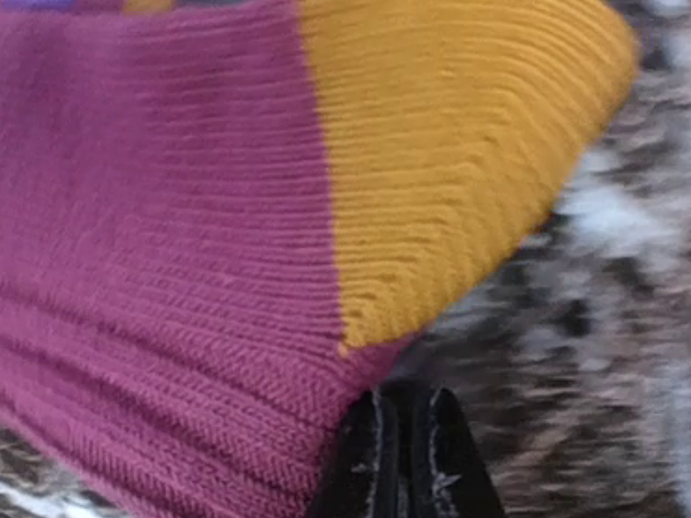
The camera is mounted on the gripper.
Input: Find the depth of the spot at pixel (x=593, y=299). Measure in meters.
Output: 0.082 m
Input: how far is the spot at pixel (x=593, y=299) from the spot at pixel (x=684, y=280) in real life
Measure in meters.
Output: 0.013 m
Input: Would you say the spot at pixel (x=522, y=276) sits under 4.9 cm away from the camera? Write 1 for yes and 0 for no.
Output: 0
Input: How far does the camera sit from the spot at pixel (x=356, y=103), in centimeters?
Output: 7.8 cm
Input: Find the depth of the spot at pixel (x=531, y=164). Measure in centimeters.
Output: 7.3 cm
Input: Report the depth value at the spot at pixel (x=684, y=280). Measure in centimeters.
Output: 7.8 cm
